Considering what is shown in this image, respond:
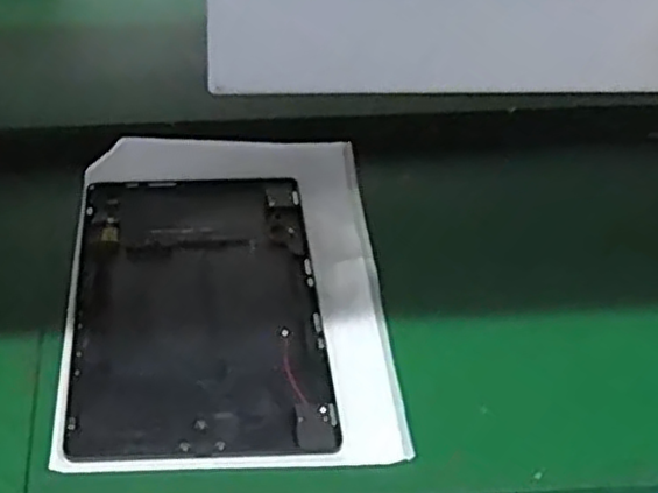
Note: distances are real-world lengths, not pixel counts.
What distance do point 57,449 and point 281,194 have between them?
257 millimetres

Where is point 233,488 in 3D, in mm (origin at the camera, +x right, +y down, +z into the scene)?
(-50, 129, 416)

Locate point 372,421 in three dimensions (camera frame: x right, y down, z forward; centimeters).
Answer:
(2.4, 10.0, 45.9)

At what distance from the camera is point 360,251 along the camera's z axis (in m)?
0.558

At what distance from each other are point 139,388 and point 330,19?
0.830ft

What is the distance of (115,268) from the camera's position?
1.748 feet

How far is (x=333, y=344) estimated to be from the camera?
49.9 cm

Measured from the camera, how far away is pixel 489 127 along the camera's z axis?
0.696 m

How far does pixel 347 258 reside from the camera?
55.3 centimetres

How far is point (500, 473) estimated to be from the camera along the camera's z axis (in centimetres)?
44.5

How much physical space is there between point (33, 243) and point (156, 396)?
0.164 meters

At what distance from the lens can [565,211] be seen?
0.741 meters

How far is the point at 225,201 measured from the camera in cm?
59.0

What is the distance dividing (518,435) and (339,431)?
3.93 inches

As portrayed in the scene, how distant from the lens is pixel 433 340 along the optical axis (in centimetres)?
51.1

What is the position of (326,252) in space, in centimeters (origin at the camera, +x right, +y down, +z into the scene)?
(-0.3, 0.5, 55.7)
